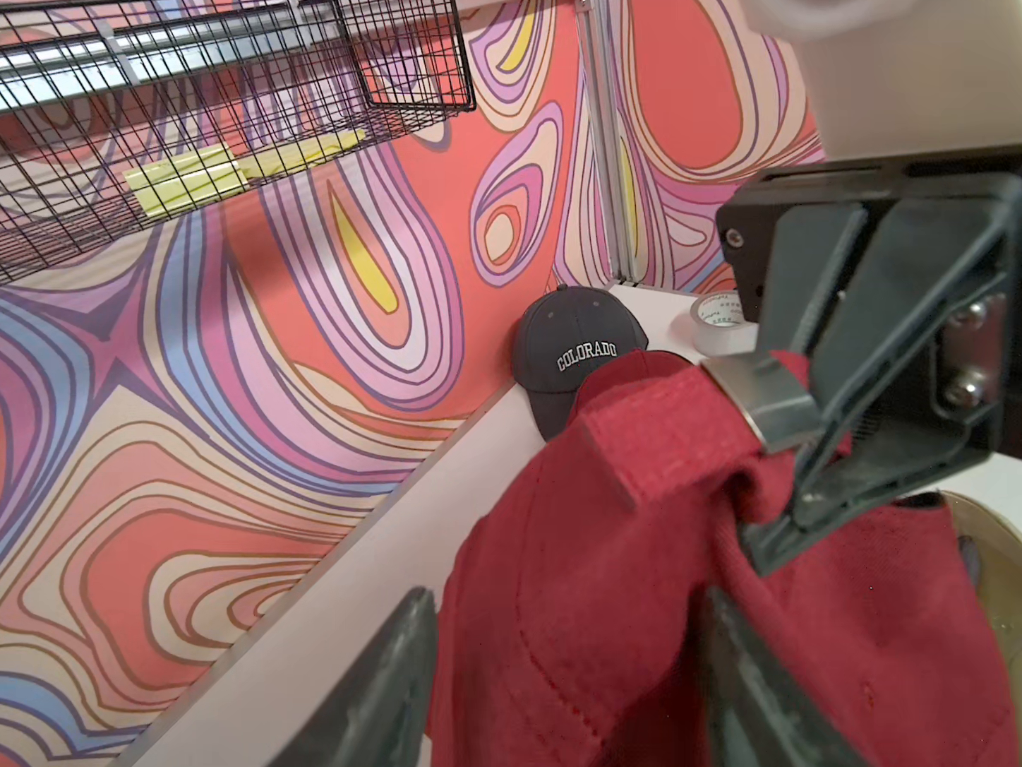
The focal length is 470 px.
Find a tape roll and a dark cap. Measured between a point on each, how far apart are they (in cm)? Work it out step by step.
Tape roll: pixel (715, 330), depth ≈ 64.4 cm
Dark cap: pixel (579, 328), depth ≈ 61.5 cm
Difference in the image plane ≈ 18.6 cm
Depth difference = 64.4 - 61.5 = 2.9 cm
Distance = √(difference in the image plane² + depth difference²) = √(18.6² + 2.9²) = 18.8 cm
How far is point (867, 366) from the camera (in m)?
0.094
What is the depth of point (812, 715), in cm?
6.3
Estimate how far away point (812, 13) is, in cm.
10.6
